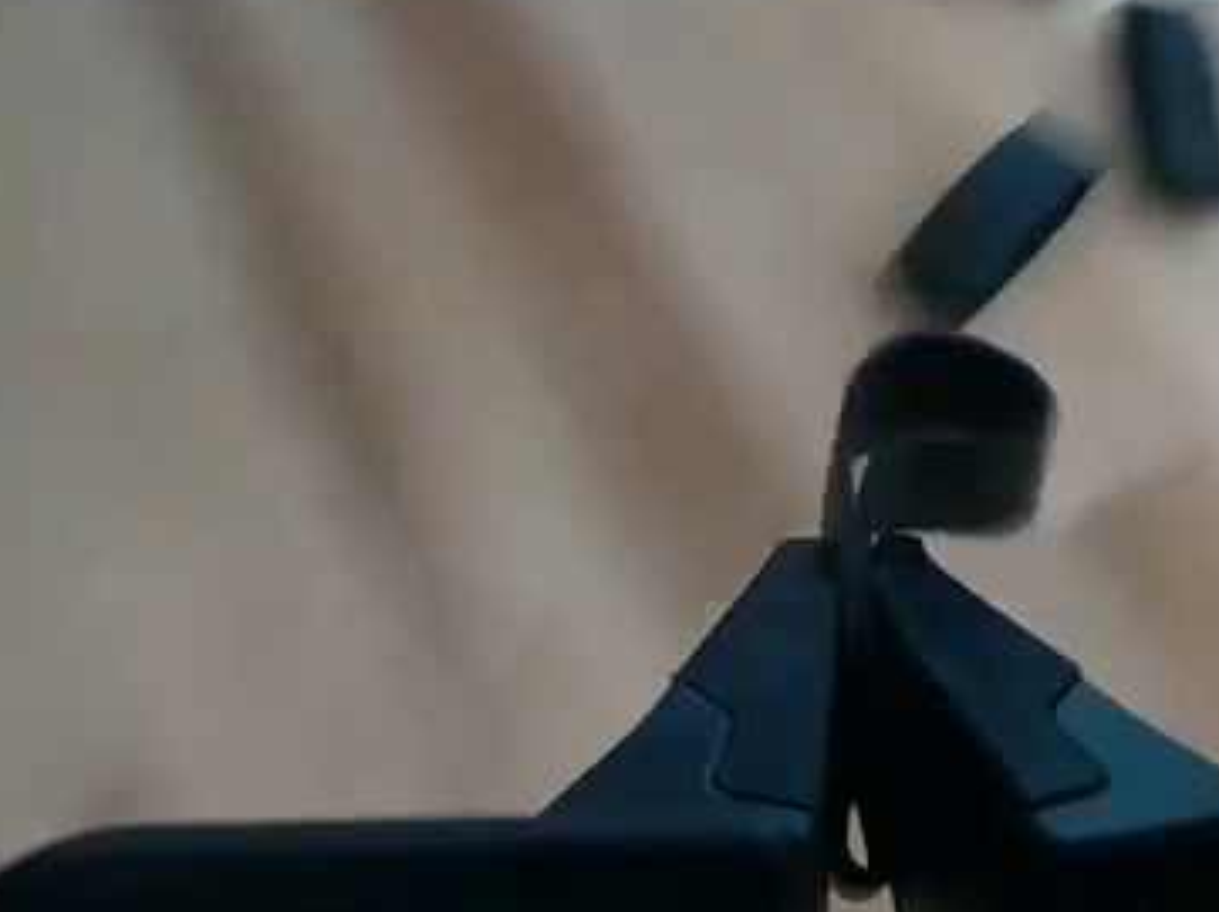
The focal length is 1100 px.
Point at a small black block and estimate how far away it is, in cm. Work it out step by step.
Pixel: (1007, 207)
Edges: (919, 301), (1061, 147)
Span in the image = sqrt((1061 - 919)^2 + (301 - 147)^2) = 209 px
Actual span: about 4.9 cm
Distance = focal length * actual span / span in the image = 1100 * 4.9 / 209 = 25.8 cm
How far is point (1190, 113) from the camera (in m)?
0.257
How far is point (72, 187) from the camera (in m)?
0.256
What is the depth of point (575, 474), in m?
0.232
